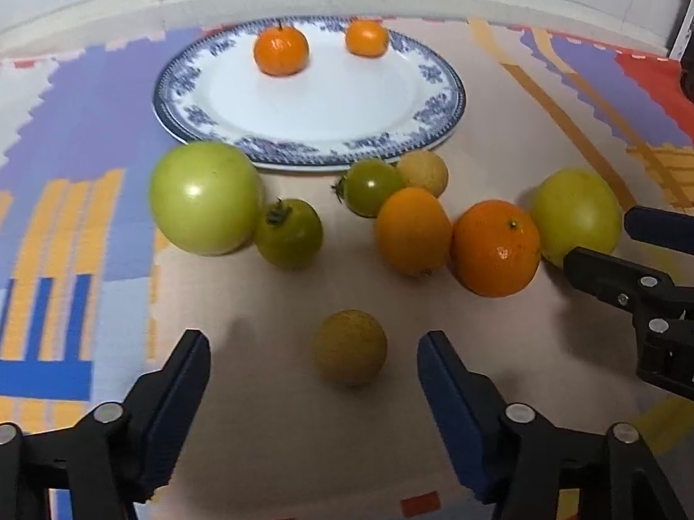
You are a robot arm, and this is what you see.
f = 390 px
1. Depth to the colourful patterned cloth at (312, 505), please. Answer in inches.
4.4 in
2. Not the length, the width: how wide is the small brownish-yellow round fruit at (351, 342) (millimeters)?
26 mm
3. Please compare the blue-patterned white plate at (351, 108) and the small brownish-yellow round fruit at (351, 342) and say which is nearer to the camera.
The small brownish-yellow round fruit
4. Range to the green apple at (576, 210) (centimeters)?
14.5 cm
